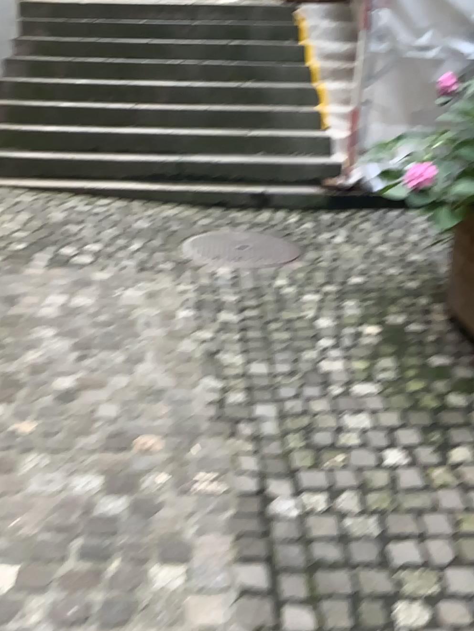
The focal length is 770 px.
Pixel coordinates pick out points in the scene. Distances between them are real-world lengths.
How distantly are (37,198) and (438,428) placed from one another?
3.07 m

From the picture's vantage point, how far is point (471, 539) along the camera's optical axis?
2133 millimetres

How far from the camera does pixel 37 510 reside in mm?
2198

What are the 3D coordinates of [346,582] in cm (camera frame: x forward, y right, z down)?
(203, 28, 68)

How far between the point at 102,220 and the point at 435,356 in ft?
7.41

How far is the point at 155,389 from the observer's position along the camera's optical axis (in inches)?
113

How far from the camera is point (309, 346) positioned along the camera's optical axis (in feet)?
10.7

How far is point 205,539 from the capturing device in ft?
7.01

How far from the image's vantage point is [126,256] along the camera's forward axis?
4.08 meters

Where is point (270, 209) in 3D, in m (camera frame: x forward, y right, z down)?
(4.94, 0.22, -0.68)

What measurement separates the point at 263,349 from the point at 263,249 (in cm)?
120

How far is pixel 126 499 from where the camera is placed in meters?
2.25

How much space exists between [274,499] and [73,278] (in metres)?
1.84

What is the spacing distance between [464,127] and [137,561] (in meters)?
1.85

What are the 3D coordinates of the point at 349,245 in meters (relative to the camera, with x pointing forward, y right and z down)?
(4.35, 0.63, -0.40)

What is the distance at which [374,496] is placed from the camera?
2323 millimetres

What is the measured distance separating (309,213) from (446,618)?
329cm

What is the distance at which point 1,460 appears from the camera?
2.40 metres
